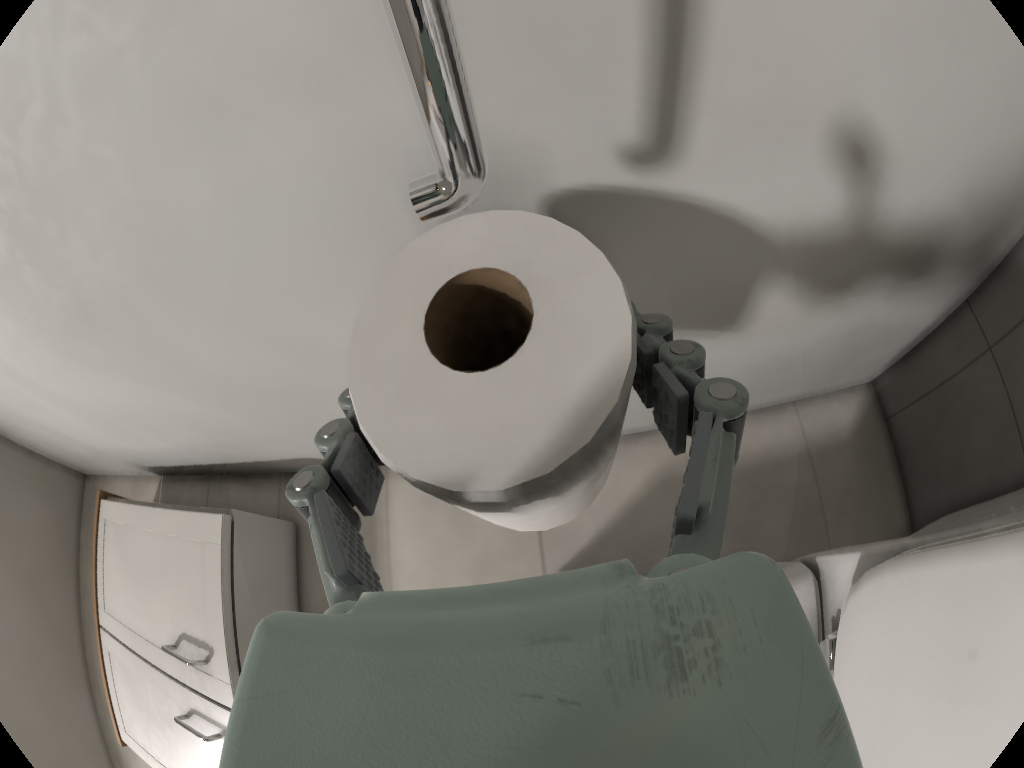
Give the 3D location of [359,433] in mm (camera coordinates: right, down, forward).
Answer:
(-54, 17, 122)

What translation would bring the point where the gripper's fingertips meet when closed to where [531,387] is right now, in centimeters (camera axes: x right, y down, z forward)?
(0.9, 1.0, -5.6)

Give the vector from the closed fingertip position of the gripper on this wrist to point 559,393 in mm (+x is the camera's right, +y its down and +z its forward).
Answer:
(15, 11, -59)

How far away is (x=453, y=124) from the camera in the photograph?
2.58 inches

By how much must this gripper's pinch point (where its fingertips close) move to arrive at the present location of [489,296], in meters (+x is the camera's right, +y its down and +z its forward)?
(-0.004, -0.023, -0.020)

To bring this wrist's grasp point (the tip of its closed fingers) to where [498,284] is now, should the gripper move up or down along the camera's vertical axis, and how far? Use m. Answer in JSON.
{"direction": "up", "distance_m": 0.025}

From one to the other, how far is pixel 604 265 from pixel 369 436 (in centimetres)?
8.5

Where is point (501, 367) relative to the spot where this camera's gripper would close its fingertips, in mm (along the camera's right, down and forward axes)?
(1, 4, -52)

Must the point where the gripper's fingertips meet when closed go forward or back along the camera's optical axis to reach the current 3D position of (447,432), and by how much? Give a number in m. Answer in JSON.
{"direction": "back", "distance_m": 0.058}

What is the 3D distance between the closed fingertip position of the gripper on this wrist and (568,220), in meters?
0.095

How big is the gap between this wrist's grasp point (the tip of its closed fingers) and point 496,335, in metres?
0.012

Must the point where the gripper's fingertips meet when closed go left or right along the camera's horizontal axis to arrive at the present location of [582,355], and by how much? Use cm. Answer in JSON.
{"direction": "right", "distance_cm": 2.2}

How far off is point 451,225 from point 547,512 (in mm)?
110

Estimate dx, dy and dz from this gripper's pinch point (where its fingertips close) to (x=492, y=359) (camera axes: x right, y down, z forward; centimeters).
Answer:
(-0.5, -0.2, 1.4)

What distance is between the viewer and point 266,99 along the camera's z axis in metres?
0.096

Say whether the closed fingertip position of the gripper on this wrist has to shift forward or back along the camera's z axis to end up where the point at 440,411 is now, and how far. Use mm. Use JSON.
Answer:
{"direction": "back", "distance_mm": 55}

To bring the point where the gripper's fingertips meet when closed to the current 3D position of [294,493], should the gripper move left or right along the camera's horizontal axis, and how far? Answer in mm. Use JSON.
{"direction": "left", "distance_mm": 58}

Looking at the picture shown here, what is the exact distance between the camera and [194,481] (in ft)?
2.115

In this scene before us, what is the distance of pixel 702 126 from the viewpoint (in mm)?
130

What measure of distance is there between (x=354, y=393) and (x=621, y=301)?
0.082 m
